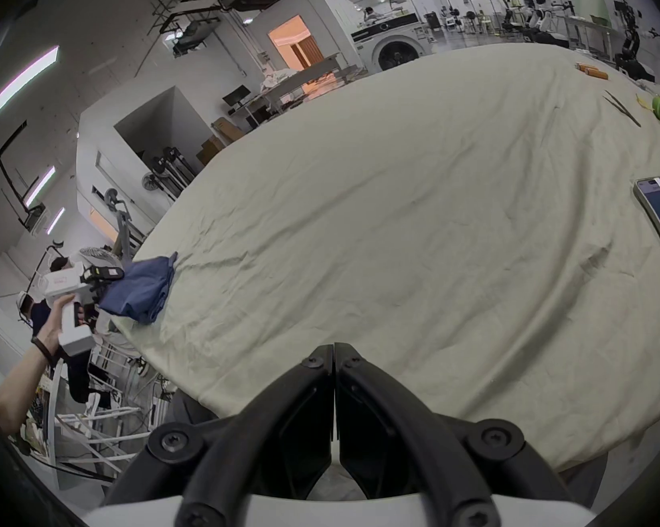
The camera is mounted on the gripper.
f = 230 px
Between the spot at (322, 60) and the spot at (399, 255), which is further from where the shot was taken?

The spot at (322, 60).

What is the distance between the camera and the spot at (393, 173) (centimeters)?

25.6 cm.

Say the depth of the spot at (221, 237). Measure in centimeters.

39.8 cm.

